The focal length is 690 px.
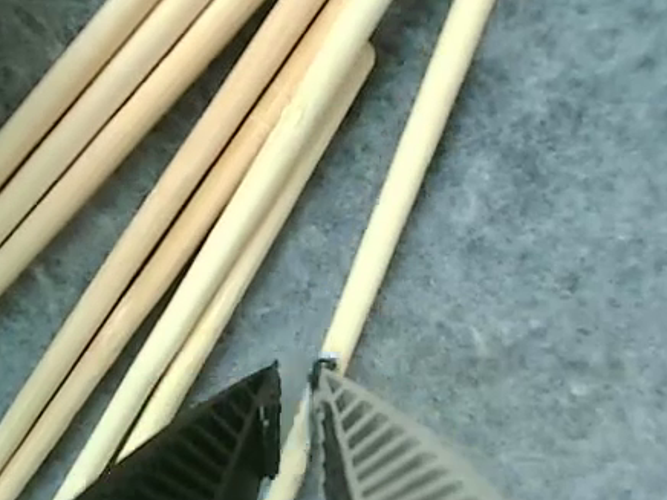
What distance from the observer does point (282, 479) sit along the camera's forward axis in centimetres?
13.4

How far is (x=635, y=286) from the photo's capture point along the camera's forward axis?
0.123 m

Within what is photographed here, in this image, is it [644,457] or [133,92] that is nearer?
[133,92]

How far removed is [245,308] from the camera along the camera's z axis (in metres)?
0.128

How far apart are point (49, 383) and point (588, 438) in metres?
0.106

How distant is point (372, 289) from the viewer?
4.83 inches

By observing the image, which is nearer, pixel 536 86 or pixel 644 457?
pixel 536 86

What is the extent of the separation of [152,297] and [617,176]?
0.083 meters

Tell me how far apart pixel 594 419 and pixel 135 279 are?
9.0 cm

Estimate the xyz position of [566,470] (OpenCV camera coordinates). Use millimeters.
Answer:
(46, 43, 137)

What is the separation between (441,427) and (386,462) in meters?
0.037

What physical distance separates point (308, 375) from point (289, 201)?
3.6cm

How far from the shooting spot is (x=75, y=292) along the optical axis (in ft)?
0.424

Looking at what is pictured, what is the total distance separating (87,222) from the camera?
12.4cm

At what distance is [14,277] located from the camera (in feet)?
0.414

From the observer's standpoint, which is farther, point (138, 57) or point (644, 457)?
point (644, 457)

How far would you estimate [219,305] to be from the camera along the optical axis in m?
0.125

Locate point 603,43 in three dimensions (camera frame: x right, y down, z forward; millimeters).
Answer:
(41, -31, 109)

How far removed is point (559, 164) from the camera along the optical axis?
11.6 cm

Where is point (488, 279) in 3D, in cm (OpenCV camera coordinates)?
(2.7, 0.5, 12.3)
